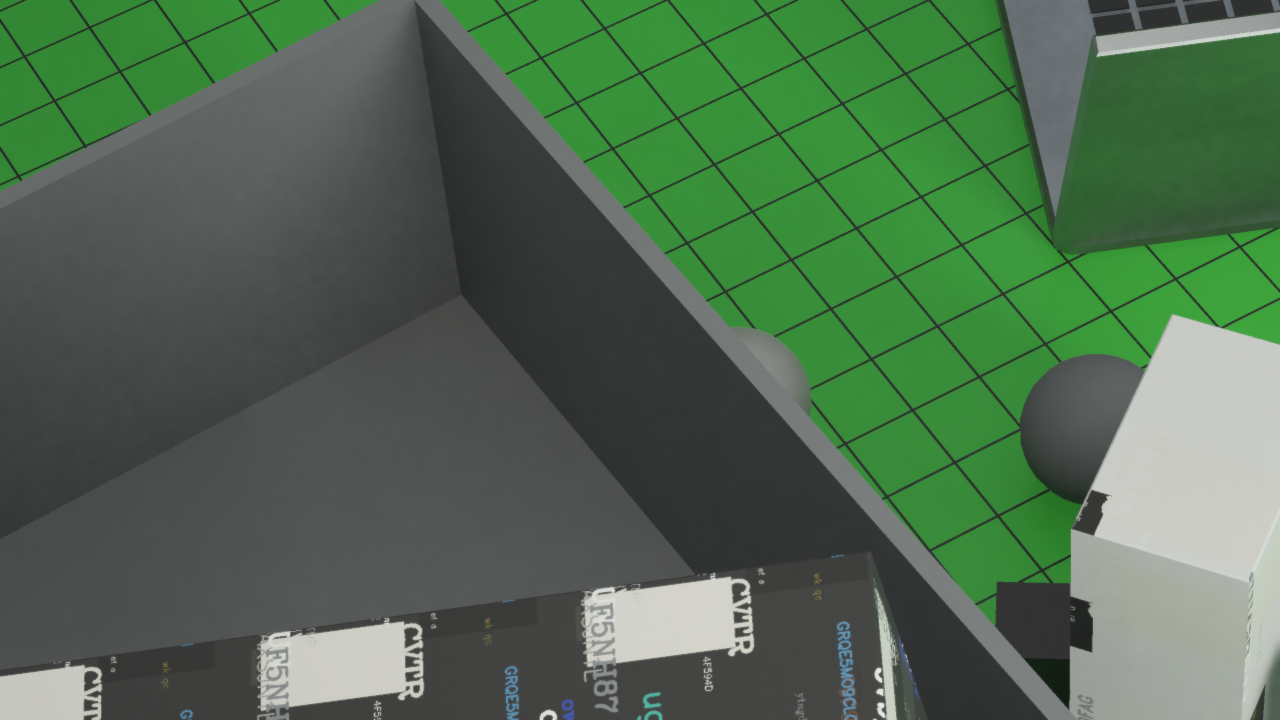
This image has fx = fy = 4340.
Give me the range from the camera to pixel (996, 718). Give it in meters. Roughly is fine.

That's 1.4 metres.

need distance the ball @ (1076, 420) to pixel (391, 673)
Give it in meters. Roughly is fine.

Estimated: 0.4 metres.

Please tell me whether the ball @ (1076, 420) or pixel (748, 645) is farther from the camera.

I'd go with the ball @ (1076, 420).

